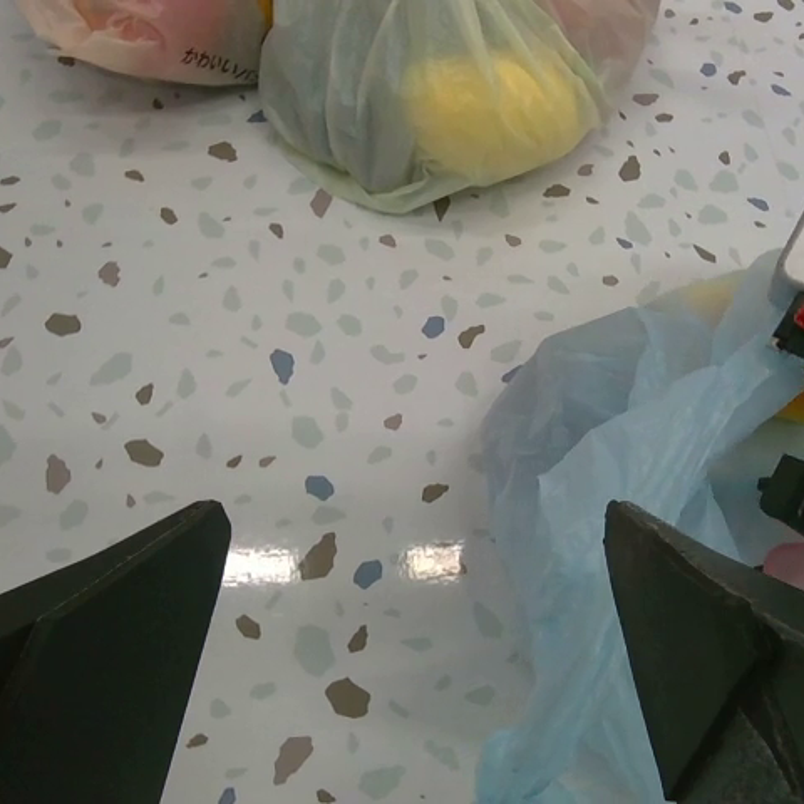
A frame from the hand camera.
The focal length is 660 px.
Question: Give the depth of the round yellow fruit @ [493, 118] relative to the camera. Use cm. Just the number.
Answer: 34.1

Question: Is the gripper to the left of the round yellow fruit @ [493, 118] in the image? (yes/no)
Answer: yes

